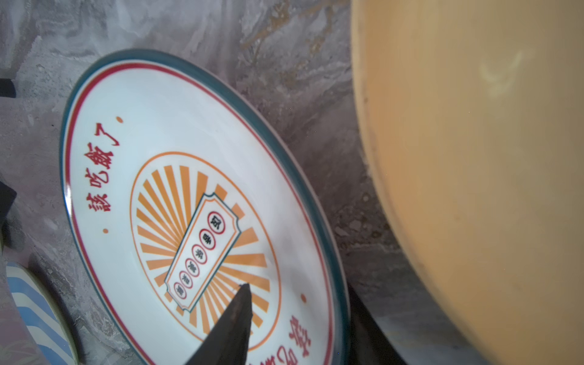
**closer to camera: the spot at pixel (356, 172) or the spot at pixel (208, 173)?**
the spot at pixel (356, 172)

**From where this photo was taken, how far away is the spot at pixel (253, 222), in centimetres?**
roughly 9.9 cm

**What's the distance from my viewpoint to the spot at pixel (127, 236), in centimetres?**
roughly 14.9 cm

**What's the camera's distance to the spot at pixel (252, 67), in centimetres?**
roughly 8.9 cm

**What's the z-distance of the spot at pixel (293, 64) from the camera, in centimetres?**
roughly 8.2 cm

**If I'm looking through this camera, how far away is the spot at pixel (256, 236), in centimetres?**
roughly 10.0 cm

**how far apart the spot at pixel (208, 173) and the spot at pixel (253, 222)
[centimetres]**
roughly 3.3 cm

